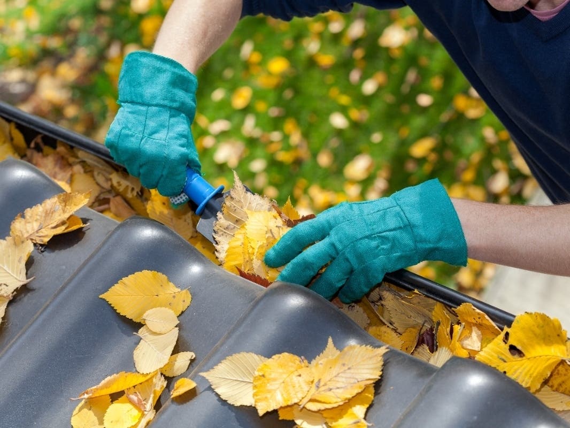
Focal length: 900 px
(1) the depth at the glove finger at (296, 242)?
[A] 98.5 cm [B] 152.1 cm [C] 63.8 cm [D] 234.7 cm
Solution: A
(2) How long would a straight line from the glove cuff at (433, 222) to the glove finger at (296, 242) be?
[A] 7.7 cm [B] 16.0 cm
Solution: B
(3) What's the depth of the yellow leaf at (146, 294) in this frame?
[A] 93.5 cm [B] 38.8 cm [C] 60.2 cm [D] 24.9 cm
Solution: A
(4) In this picture, how far from the camera is the glove cuff at (433, 222)?
[A] 46.9 cm [B] 220.9 cm [C] 101.7 cm [D] 21.6 cm
Solution: C
(5) What's the length of the vector from point (299, 293) to the yellow leaf at (146, 294)?
[A] 11.1 cm [B] 16.4 cm [C] 7.6 cm
Solution: B
